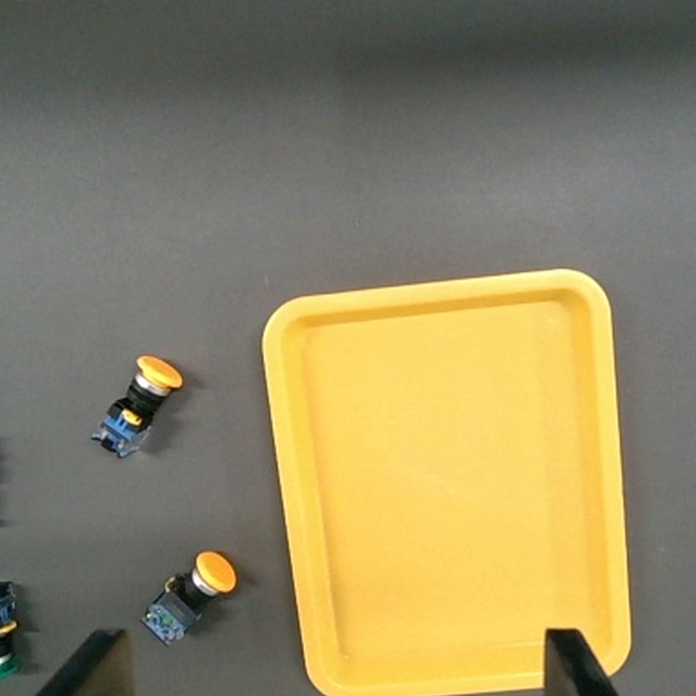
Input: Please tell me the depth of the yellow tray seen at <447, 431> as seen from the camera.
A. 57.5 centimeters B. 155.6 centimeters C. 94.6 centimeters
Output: A. 57.5 centimeters
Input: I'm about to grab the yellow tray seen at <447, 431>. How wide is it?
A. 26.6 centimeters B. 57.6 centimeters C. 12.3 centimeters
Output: A. 26.6 centimeters
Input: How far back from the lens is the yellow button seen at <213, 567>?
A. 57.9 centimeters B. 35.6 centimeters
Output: A. 57.9 centimeters
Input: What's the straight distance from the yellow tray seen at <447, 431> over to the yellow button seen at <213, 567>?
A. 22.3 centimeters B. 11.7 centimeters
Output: A. 22.3 centimeters
